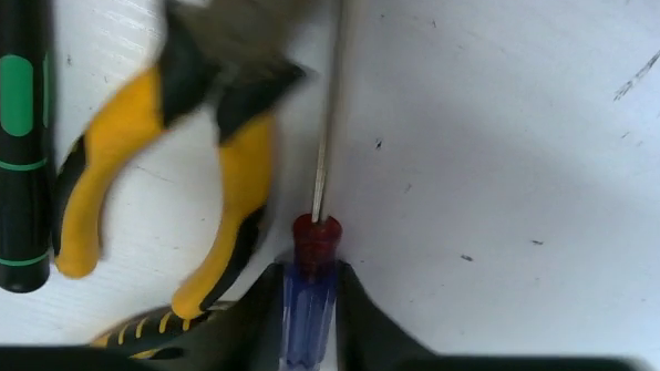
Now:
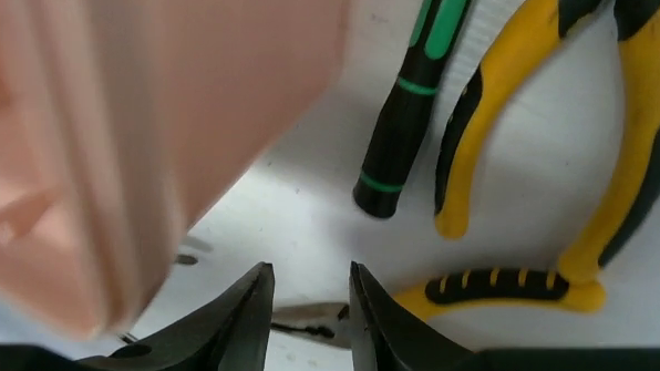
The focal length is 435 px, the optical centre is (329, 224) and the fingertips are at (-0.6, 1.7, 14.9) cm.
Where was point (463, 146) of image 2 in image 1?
[74, 208]
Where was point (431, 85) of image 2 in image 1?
[32, 160]
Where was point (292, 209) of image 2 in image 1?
out of view
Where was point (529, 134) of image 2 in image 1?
[156, 195]
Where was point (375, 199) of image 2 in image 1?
[14, 276]
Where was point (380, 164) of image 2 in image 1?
[0, 243]
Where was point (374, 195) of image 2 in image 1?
[11, 272]
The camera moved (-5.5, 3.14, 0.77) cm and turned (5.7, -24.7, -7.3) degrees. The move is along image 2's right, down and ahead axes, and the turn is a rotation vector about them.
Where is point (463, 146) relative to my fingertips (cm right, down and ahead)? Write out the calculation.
Match in image 1: (74, 208)
Lens distortion: small
Corrected for the turn = (74, 208) rotated by (-5.7, 24.7, 7.3) degrees = (286, 234)
Shift in x = 286 − 463 = -177 px
Pixels from centre = 286 − 329 = -43 px
Depth = (focal length × move right − pixels from centre × move ahead) / shift = (435 × (-5.5) − (-43) × 0.77) / (-177) = (-2392.5 − (-33.11)) / (-177) = -2359.39 / (-177) = 13.3 cm
Right of the camera = (x − centre x) × depth / focal length = (463 − 329) × 13.3 / 435 = 4.1 cm
Down from the camera = (y − centre y) × depth / focal length = (146 − 224) × 13.3 / 435 = -2.4 cm
From the fingertips = (right, down, depth) − fingertips = (4.1, -2.4, 13.3) − (-0.6, 1.7, 14.9) = (4.7, -4.1, -1.6) cm
Would closing now pinch that exact spot? no
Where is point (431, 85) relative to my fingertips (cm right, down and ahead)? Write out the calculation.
Match in image 1: (32, 160)
Lens distortion: small
Corrected for the turn = (32, 160) rotated by (-5.7, 24.7, 7.3) degrees = (262, 191)
Shift in x = 262 − 431 = -169 px
Pixels from centre = 262 − 329 = -67 px
Depth = (focal length × move right − pixels from centre × move ahead) / shift = (435 × (-5.5) − (-67) × 0.77) / (-169) = (-2392.5 − (-51.59)) / (-169) = -2340.91 / (-169) = 13.9 cm
Right of the camera = (x − centre x) × depth / focal length = (431 − 329) × 13.9 / 435 = 3.3 cm
Down from the camera = (y − centre y) × depth / focal length = (85 − 224) × 13.9 / 435 = -4.4 cm
From the fingertips = (right, down, depth) − fingertips = (3.3, -4.4, 13.9) − (-0.6, 1.7, 14.9) = (3.9, -6.1, -1.0) cm
Would closing now pinch that exact spot? no
